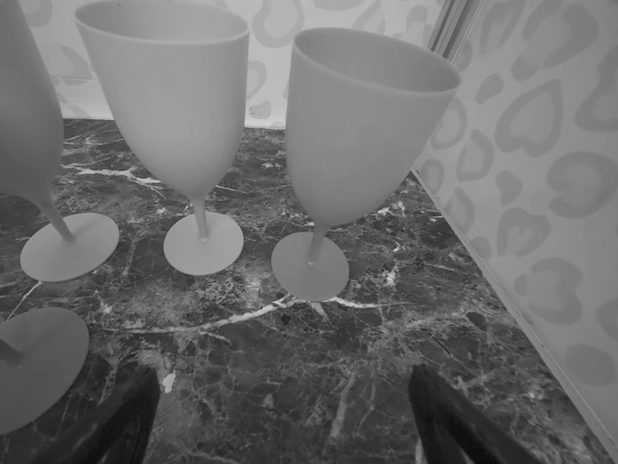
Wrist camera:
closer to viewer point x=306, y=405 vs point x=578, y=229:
point x=306, y=405
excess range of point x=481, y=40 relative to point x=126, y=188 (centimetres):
10.5
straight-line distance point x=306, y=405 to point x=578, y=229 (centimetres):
30.5
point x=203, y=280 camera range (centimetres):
21.7
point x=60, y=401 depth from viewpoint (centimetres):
14.5
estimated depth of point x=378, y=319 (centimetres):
22.6
